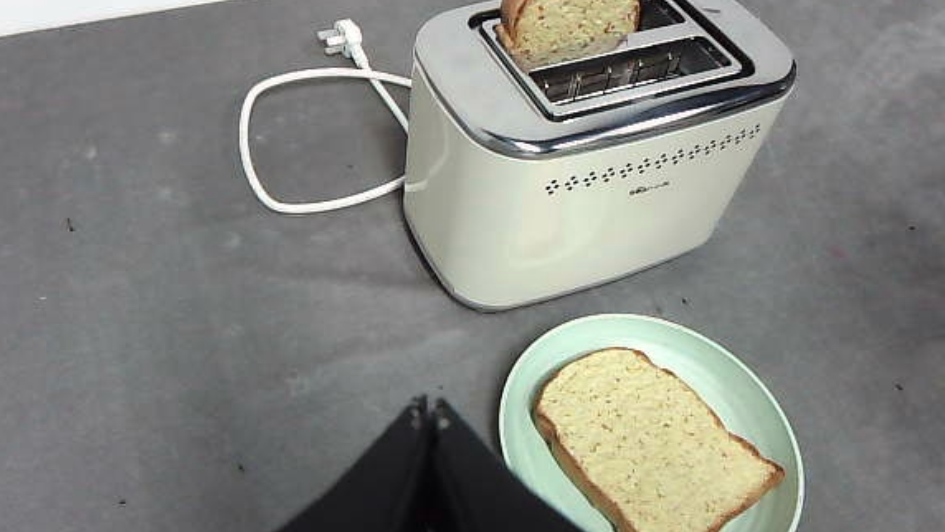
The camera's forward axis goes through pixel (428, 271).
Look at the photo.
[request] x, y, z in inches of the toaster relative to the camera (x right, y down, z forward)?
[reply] [3.2, -2.2, 18.2]
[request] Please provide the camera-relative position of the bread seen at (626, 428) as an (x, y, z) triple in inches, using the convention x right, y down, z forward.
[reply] [5.0, 4.0, 19.0]
